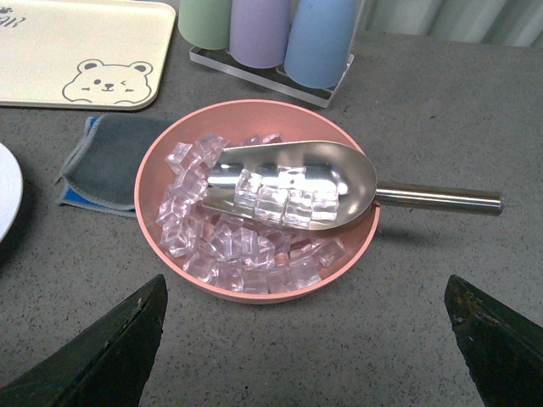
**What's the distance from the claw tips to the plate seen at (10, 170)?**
36.2 cm

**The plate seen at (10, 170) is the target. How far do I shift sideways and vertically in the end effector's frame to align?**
left by 27.0 cm and down by 6.5 cm

